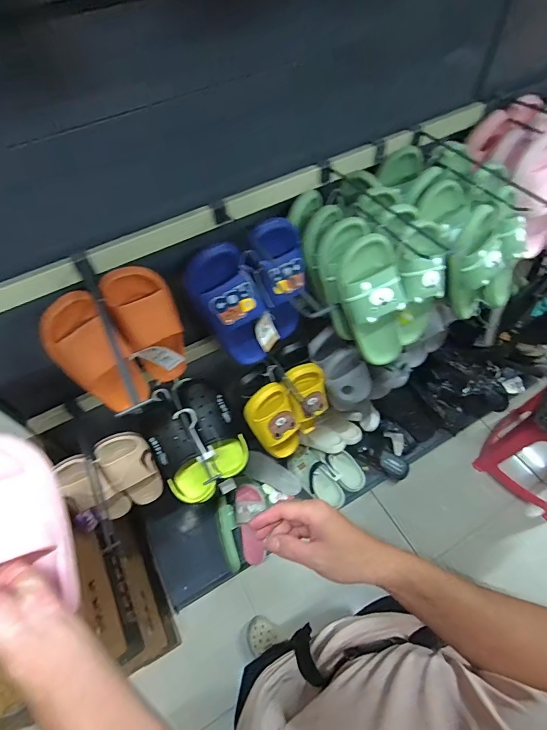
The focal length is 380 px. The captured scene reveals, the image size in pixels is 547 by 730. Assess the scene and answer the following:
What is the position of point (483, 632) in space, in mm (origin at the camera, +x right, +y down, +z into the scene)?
(210, 269, 381)

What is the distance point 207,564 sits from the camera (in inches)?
55.96

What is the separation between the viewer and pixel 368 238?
67.5 cm

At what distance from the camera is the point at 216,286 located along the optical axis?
68.5cm

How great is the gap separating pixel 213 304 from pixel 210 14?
2.270ft

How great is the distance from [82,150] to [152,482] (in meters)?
0.871

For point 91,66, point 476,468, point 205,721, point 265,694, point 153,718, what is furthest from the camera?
point 476,468

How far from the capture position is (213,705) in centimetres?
127.4

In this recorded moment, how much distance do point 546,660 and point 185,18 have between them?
1.257m

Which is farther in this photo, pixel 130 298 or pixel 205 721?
pixel 205 721

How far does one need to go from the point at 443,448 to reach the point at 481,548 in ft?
1.632

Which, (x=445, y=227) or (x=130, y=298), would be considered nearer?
(x=130, y=298)

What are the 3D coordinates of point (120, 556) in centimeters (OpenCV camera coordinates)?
(-47.2, 59.1, 116.9)

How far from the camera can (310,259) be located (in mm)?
780

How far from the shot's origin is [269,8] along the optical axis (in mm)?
817

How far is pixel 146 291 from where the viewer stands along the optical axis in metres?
0.662

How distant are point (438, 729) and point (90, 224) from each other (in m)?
1.164

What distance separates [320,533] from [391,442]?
1.206 meters

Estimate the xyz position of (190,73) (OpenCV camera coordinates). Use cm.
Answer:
(-20.2, -70.7, 92.0)

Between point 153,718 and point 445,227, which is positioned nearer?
point 153,718

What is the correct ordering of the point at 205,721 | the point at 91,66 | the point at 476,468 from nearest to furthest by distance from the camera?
the point at 91,66, the point at 205,721, the point at 476,468

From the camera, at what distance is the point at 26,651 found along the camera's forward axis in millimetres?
338

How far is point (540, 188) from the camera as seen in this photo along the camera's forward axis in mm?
907
